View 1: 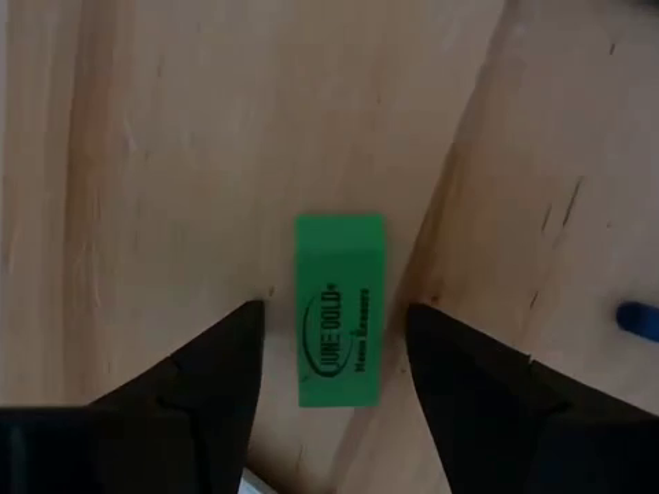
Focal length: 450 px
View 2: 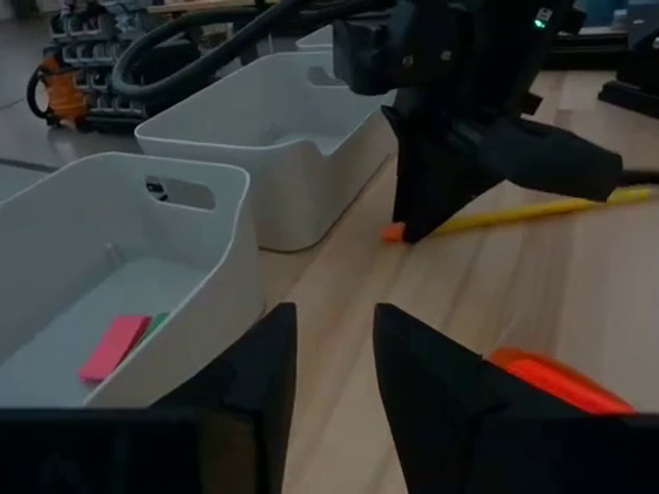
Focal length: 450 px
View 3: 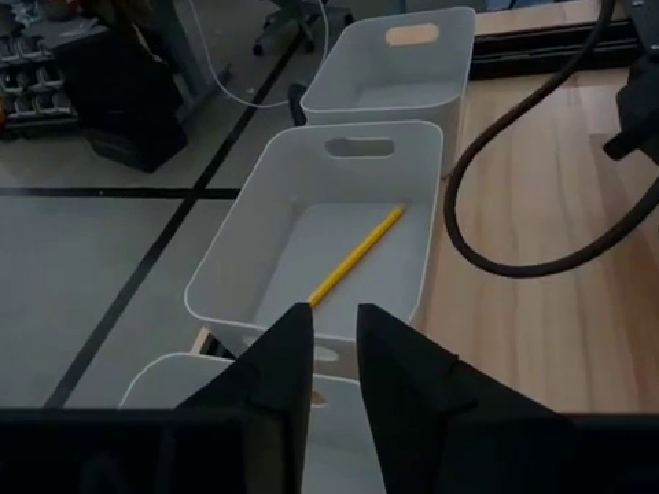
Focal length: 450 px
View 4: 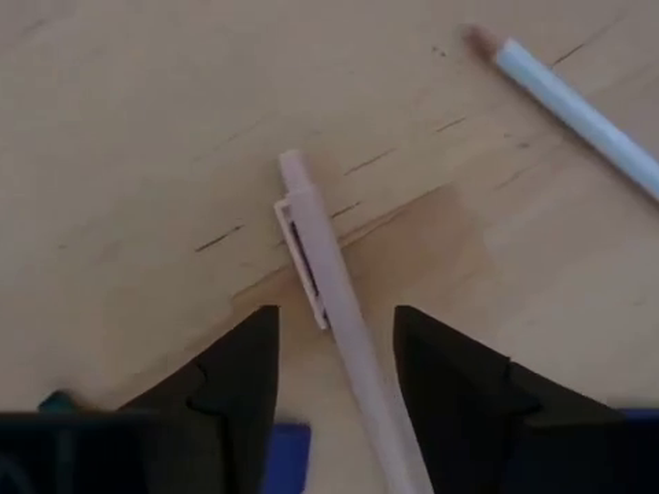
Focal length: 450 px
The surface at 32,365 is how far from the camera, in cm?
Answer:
12.1
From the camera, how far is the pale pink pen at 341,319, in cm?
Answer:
13.3
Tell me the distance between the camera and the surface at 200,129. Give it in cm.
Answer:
12.2
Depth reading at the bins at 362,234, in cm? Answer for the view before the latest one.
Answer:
37.7
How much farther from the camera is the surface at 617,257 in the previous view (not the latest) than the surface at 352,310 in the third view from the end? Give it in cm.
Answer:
6.5
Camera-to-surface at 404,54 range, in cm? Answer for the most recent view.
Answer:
12.8
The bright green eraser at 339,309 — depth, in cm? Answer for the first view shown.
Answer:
10.1
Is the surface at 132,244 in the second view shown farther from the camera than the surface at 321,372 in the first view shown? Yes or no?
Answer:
yes
